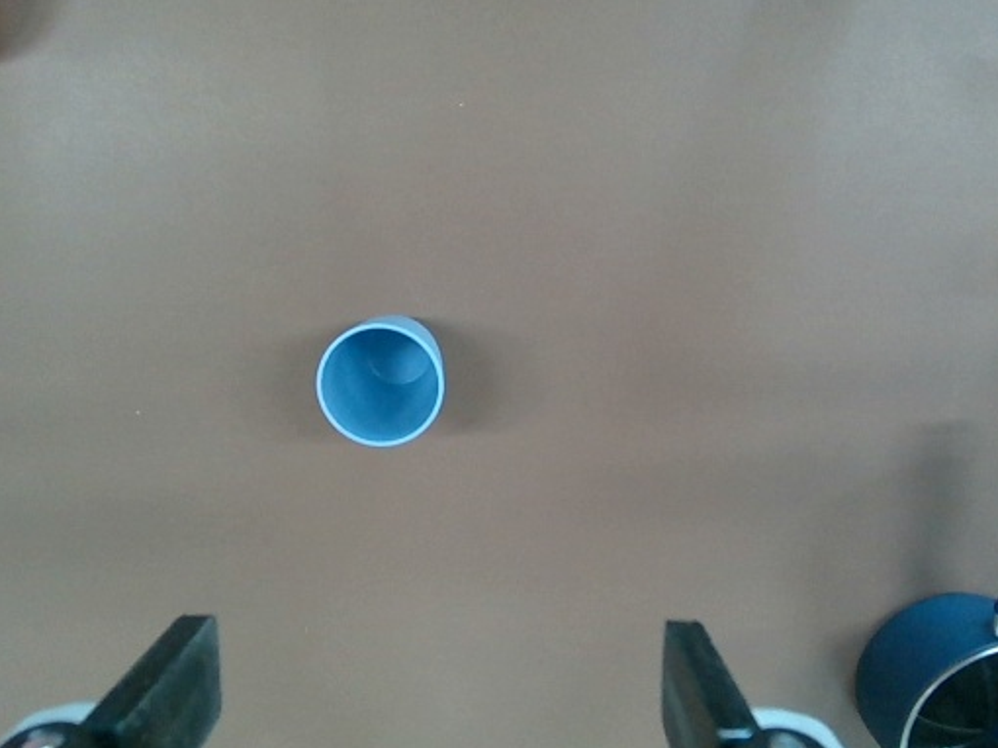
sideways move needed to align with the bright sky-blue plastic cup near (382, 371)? 7.2 centimeters left
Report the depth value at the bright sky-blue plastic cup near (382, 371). 56.6 centimeters
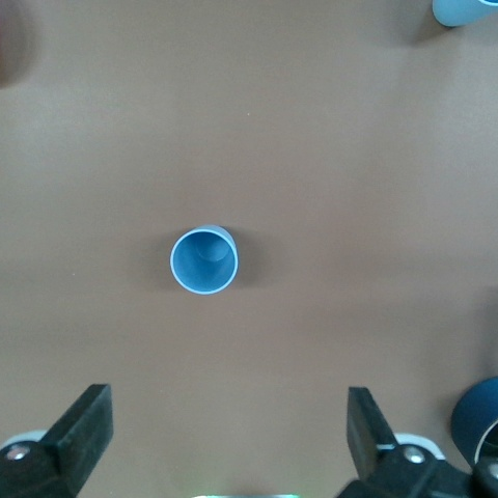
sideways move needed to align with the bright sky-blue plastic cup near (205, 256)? 6.2 centimeters left
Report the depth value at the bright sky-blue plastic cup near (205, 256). 56.8 centimeters
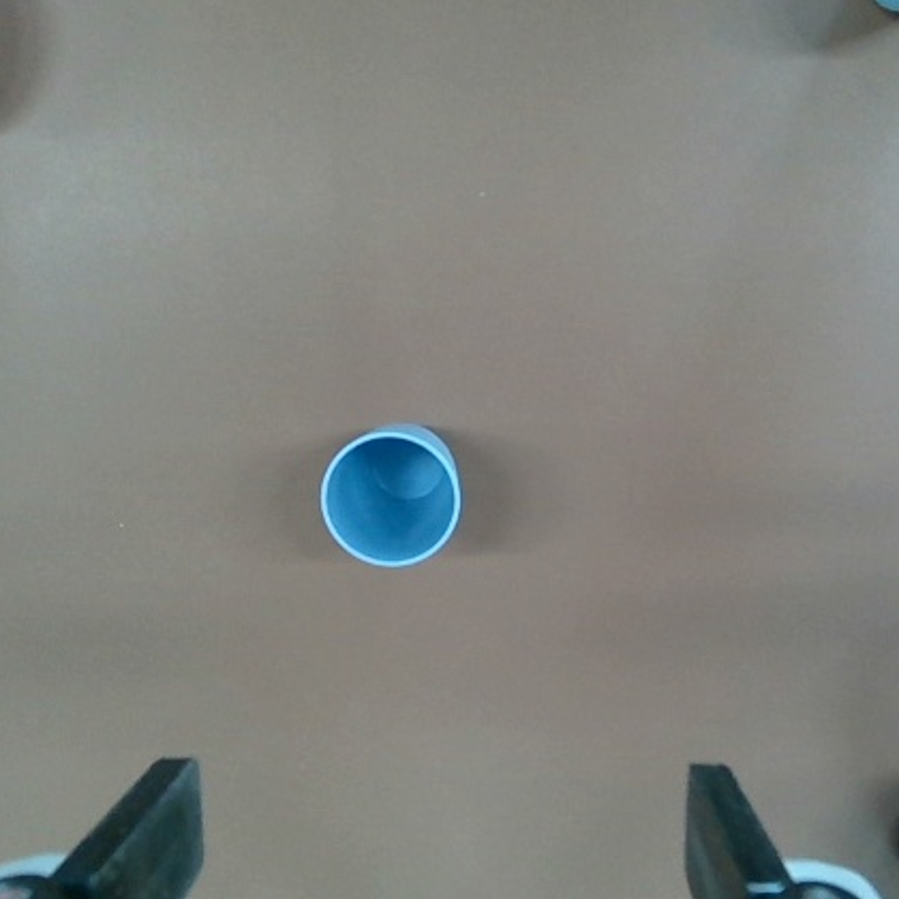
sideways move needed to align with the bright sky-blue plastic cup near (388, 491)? 6.6 centimeters left
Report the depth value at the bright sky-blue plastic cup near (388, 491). 56.6 centimeters
